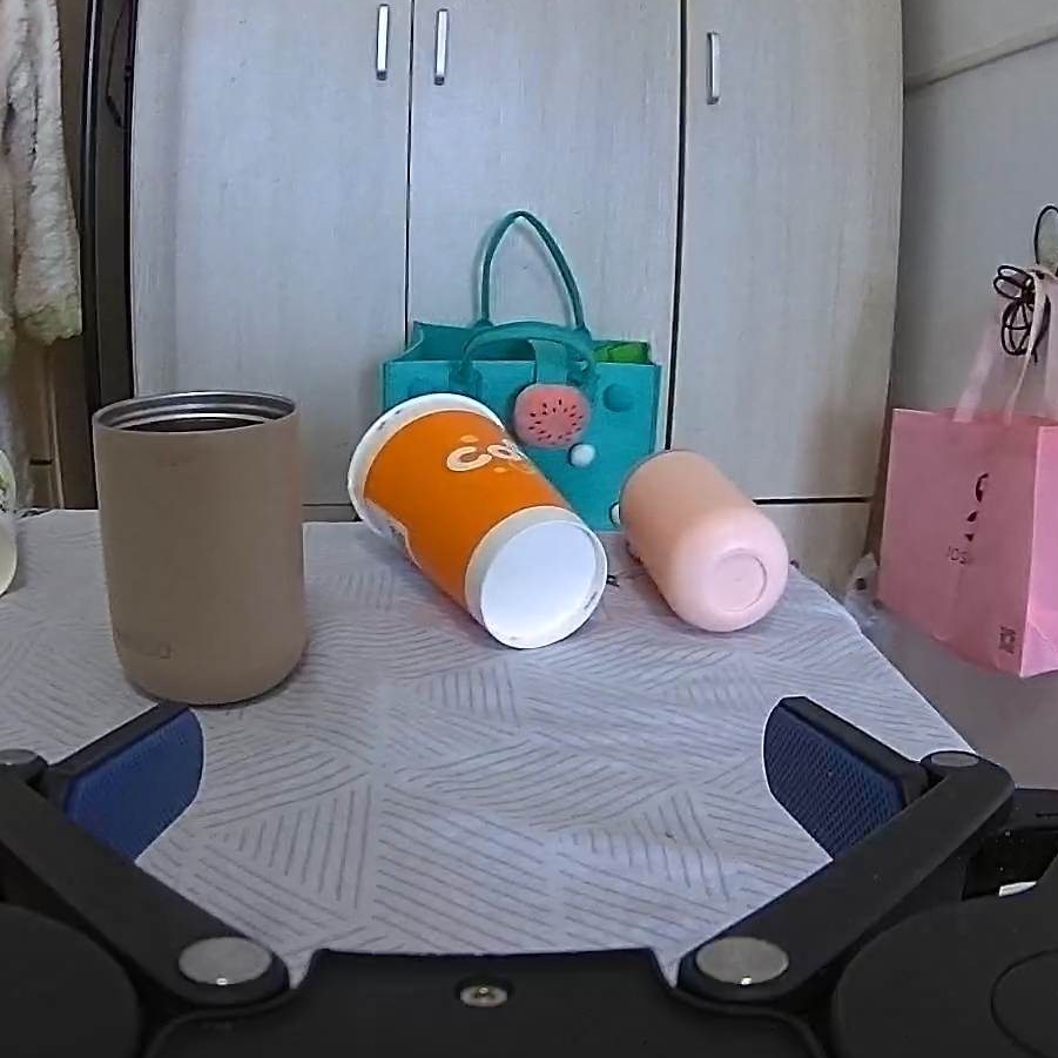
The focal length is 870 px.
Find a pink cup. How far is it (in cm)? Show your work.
Pixel: (703, 536)
Edge pixels: (654, 586), (747, 498)
Span in pixels = sqrt((747 - 654)^2 + (586 - 498)^2) = 128 px
Actual span ≈ 5.6 cm
Distance = focal length * actual span / span in pixels = 870 * 5.6 / 128 = 38.1 cm
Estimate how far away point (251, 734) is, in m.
0.283
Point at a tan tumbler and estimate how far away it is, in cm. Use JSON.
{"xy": [200, 545], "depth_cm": 27.6}
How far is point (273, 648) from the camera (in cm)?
30.2
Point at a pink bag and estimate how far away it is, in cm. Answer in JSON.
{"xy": [977, 536], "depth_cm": 86.1}
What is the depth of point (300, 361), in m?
1.069
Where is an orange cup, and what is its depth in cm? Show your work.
Pixel: (473, 514)
Edge pixels: (426, 577), (537, 467)
Span in pixels = sqrt((537 - 426)^2 + (577 - 467)^2) = 156 px
Actual span ≈ 6.8 cm
Distance = focal length * actual span / span in pixels = 870 * 6.8 / 156 = 37.9 cm
